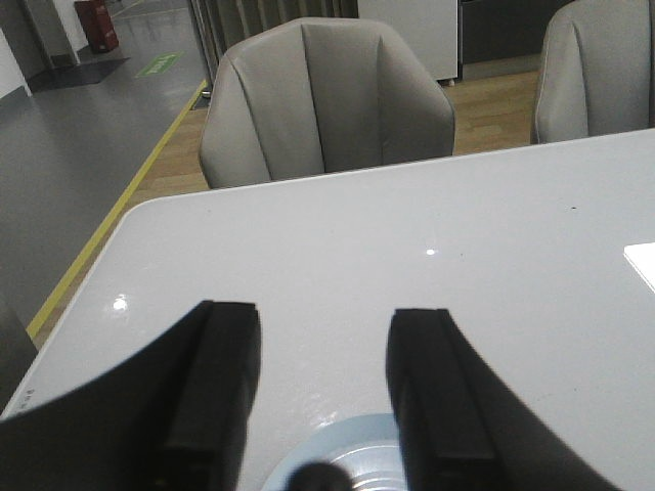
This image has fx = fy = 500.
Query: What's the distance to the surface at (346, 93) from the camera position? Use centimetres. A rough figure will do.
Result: 101 centimetres
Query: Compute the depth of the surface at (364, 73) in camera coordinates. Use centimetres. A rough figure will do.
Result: 99 centimetres
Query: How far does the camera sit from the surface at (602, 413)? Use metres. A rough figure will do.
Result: 0.39 metres
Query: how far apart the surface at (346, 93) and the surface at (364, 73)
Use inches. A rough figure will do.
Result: 2 inches
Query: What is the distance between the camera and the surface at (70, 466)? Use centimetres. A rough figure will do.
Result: 6 centimetres
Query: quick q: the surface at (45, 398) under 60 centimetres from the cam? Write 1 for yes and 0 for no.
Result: 1
